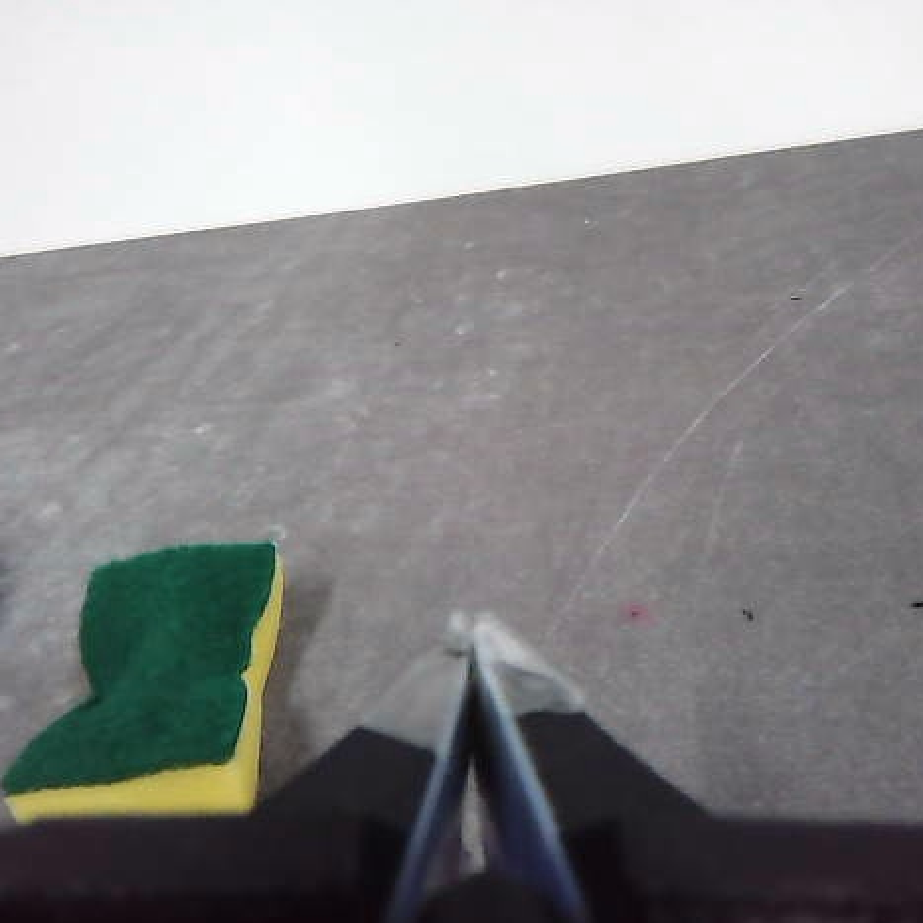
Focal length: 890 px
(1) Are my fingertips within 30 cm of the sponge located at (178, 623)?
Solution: yes
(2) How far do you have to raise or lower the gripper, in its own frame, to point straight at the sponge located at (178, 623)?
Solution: 7.8 cm down
